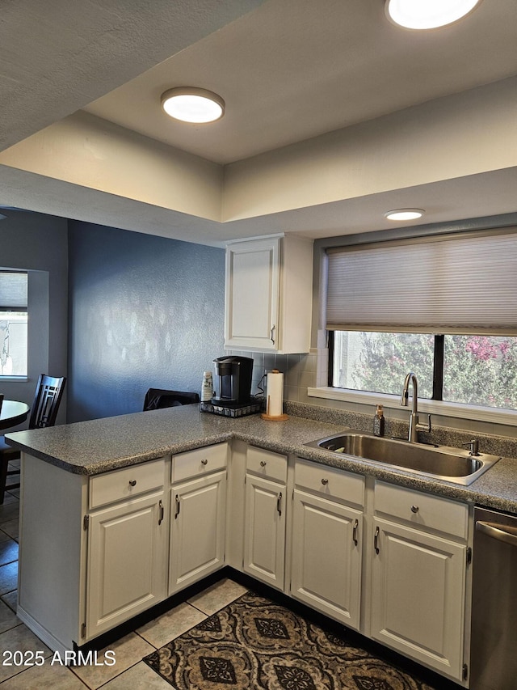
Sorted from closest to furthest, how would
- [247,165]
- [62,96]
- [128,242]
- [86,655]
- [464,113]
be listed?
[62,96] → [464,113] → [86,655] → [247,165] → [128,242]

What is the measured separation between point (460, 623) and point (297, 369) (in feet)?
5.38

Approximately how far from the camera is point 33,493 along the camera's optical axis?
6.98ft

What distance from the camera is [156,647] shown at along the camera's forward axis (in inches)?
80.7

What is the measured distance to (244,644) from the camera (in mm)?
2088

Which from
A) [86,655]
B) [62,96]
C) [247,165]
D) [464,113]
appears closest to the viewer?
[62,96]

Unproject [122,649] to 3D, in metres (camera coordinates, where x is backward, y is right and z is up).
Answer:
(-2.03, -0.61, -1.36)

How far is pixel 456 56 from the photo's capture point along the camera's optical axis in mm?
1449

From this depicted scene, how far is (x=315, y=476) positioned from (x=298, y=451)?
0.14 metres

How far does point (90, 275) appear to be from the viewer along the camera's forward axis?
485 centimetres

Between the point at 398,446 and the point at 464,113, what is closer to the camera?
the point at 464,113

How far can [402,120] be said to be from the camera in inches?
70.9

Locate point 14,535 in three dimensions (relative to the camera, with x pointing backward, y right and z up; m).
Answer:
(-3.04, -1.64, -1.28)

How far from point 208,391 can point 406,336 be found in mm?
1342

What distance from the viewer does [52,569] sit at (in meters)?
2.03

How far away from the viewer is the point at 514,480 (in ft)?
6.04

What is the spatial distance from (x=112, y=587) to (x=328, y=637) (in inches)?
40.8

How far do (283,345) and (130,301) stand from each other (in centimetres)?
217

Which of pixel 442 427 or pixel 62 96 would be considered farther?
pixel 442 427

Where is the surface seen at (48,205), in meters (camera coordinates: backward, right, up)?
(-2.22, -1.03, 0.68)

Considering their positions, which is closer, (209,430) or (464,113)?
(464,113)

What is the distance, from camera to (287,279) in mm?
2754

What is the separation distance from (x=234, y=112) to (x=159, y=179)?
0.52 metres
